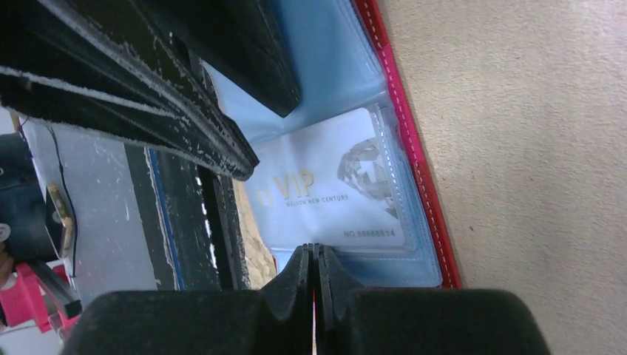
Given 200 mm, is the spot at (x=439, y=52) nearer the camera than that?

Yes

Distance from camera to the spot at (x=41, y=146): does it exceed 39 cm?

Yes

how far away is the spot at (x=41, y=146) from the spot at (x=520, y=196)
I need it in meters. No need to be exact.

Approx. 0.64 m

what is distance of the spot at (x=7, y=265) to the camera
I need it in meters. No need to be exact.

Approx. 0.76 m

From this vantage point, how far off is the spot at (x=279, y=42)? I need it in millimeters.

Approx. 126 mm

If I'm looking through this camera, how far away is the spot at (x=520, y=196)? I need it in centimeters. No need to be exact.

Approx. 10 cm

